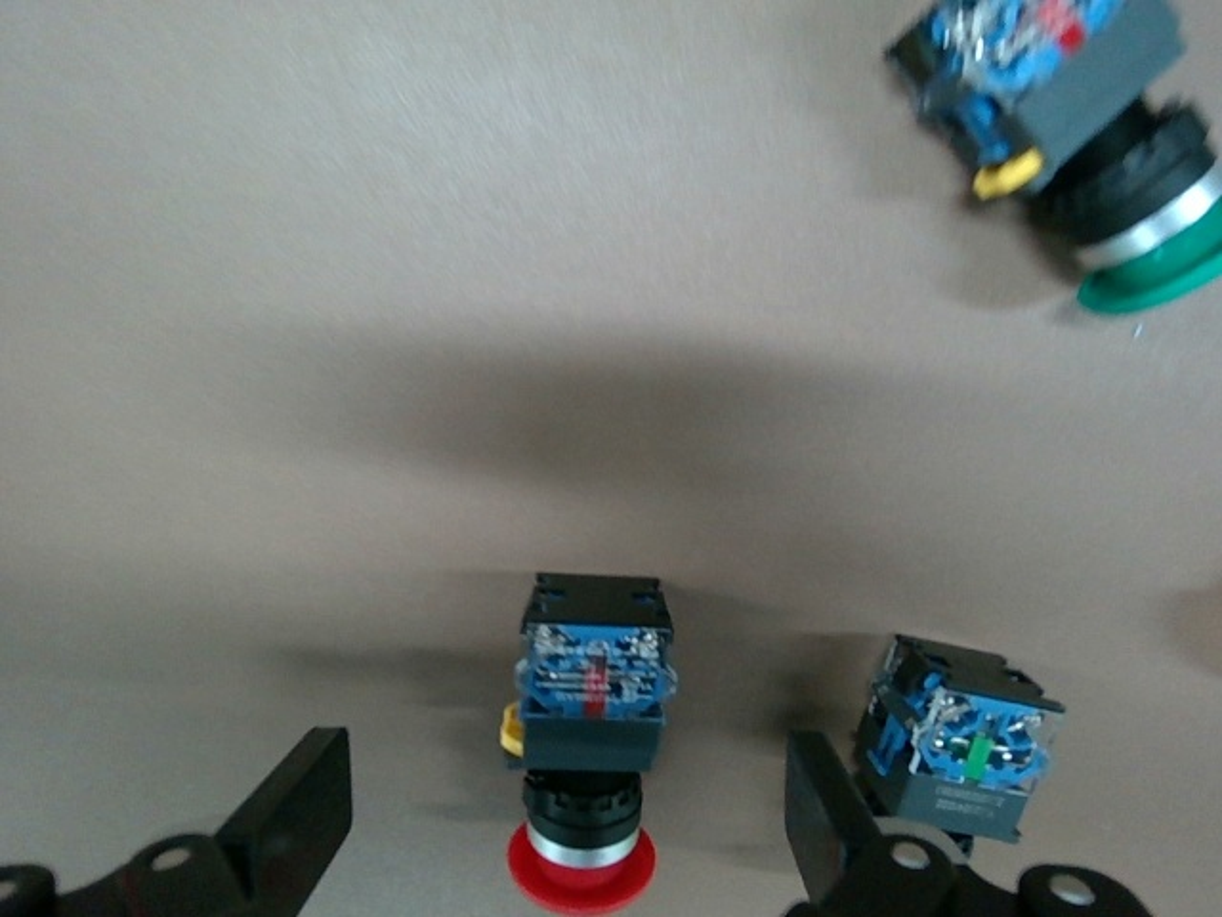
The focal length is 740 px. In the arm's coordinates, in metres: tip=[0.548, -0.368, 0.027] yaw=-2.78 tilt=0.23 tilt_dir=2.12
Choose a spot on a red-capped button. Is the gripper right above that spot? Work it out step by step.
Red-capped button: pixel (589, 726)
Where the gripper would land: (571, 720)
Offset right in the image ≈ 0.005 m
Offset up in the image ≈ -0.002 m
Image right, in the arm's axes = (cos(yaw), sin(yaw)) = (cos(-2.78), sin(-2.78)) = (-0.935, -0.354)
Image up, in the arm's axes = (-sin(yaw), cos(yaw)) = (0.354, -0.935)
Move = offset right × image right + offset up × image up = 0.005 × (-0.935, -0.354) + (-0.002) × (0.354, -0.935) = (-0.005, 0.000) m
Target = tip + move = (0.548, -0.368) + (-0.005, 0.000) = (0.543, -0.368) m
Length of the move = √((-0.005)² + 0.000²) = 0.005 m
Lined up (within 0.02 m)? 0.005 < 0.02, so yes
